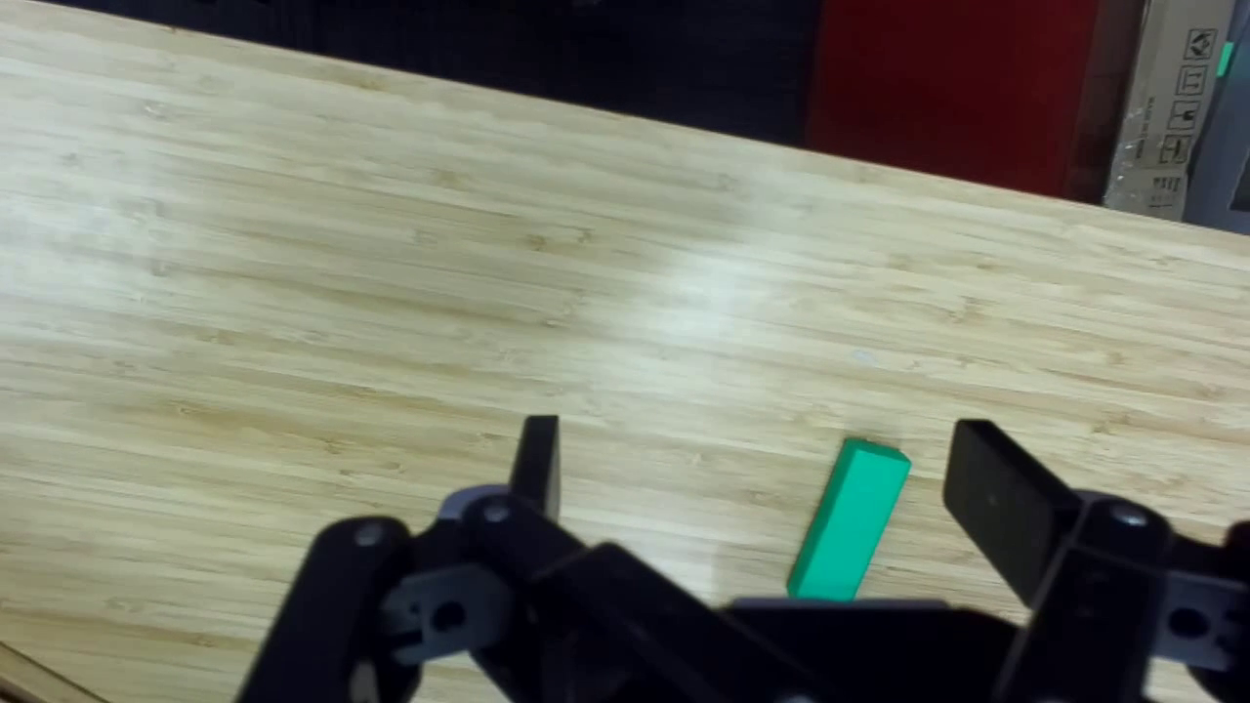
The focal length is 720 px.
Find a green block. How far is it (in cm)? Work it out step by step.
Pixel: (870, 467)
Endpoints: (816, 512), (880, 537)
Size in pixels = sqrt((880 - 816)^2 + (537 - 512)^2) = 69 px
Actual size: about 3.2 cm
Distance = focal length * actual size / size in pixels = 720 * 3.2 / 69 = 33.4 cm
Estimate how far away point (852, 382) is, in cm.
34.7
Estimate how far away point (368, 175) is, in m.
0.31
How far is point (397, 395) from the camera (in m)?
0.34
